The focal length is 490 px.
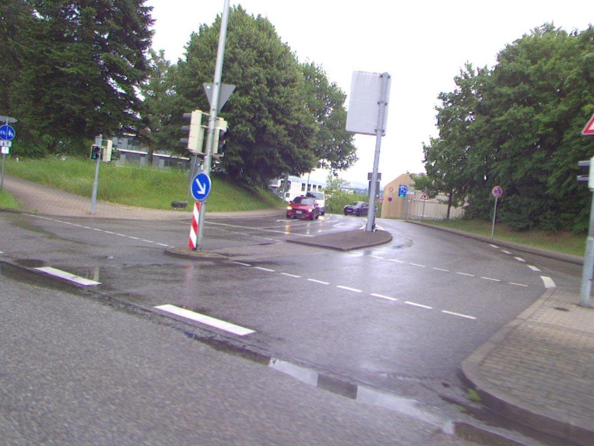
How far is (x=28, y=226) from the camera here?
14.5 metres

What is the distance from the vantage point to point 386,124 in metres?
24.7

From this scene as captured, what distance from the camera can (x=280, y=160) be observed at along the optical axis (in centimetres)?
3841

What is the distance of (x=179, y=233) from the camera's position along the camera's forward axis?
1706 centimetres

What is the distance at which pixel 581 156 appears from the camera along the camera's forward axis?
2490cm

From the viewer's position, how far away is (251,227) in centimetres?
2258

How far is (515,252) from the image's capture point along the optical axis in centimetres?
2190

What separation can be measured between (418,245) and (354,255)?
23.1ft

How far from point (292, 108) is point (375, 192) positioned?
14578mm

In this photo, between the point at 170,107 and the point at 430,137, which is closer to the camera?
the point at 170,107

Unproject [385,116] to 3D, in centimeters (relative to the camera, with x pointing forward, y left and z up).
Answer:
(2473, -456, 526)

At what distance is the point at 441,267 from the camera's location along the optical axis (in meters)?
13.2

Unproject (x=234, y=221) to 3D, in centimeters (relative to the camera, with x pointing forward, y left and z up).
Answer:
(2528, 314, 10)

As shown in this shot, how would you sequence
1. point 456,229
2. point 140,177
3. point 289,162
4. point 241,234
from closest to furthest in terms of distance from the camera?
point 241,234 → point 140,177 → point 456,229 → point 289,162

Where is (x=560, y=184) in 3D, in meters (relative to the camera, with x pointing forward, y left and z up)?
(26.91, -15.09, 2.15)

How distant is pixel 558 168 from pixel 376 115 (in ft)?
36.7

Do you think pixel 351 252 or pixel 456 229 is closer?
pixel 351 252

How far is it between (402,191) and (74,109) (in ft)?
132

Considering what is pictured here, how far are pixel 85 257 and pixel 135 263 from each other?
3.54 ft

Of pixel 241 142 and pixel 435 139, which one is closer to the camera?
pixel 241 142

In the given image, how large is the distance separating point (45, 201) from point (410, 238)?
1677 centimetres

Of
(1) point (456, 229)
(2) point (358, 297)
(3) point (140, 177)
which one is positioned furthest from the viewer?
(1) point (456, 229)

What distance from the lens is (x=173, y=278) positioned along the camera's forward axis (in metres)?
8.53
